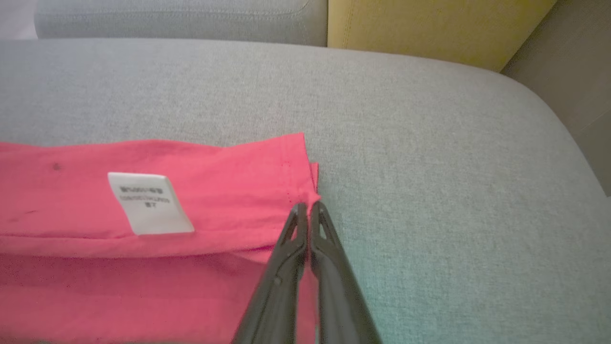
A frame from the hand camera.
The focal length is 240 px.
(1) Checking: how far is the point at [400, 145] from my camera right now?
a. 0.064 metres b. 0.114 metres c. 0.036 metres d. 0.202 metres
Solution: d
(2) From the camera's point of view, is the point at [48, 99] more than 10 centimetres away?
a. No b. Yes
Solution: b
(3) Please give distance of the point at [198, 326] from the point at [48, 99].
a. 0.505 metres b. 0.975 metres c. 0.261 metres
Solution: c
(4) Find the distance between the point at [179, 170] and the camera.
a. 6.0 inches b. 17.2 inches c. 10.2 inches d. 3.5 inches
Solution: a
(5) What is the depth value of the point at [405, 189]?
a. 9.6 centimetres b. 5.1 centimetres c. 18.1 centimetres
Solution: c
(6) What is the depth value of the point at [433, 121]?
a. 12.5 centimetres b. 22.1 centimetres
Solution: b
